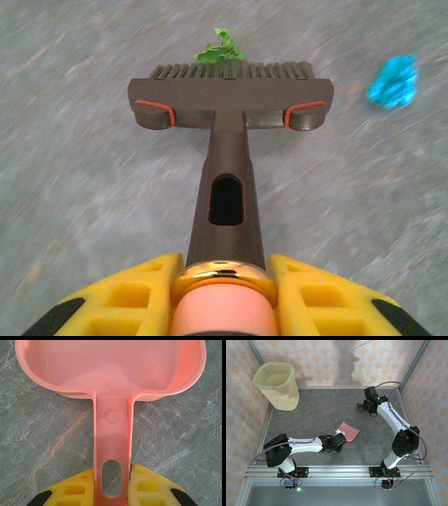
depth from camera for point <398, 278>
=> Around 23.8 centimeters
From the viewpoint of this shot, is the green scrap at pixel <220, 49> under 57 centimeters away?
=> Yes
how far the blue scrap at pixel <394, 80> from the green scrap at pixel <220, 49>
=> Around 15.6 centimeters
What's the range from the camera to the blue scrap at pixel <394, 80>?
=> Around 23.2 centimeters
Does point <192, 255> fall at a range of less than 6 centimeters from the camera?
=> No
